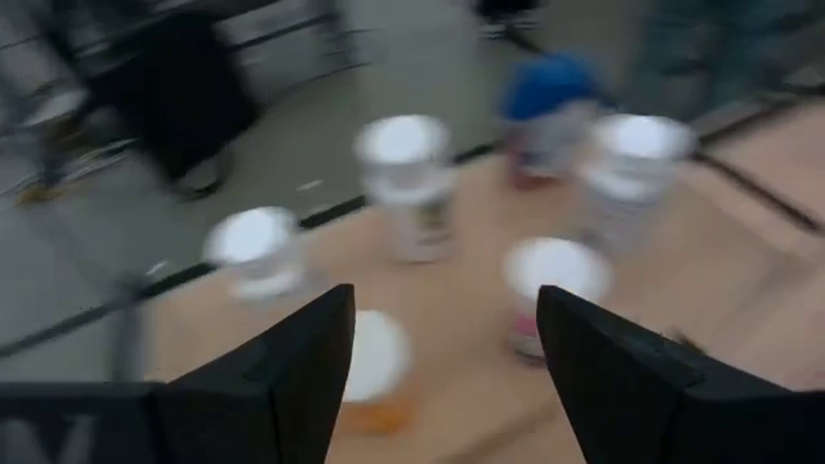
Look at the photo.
What is the separation between the fingertips and the pinkish bottle at 556,261? Roughly is fine.
roughly 4 inches
With 1 inch more along my pointing direction, would I still be short of the orange-bodied bottle at 370,374?
yes
Which way should the end effector shift to line up with the orange-bodied bottle at 370,374, left or right?
left
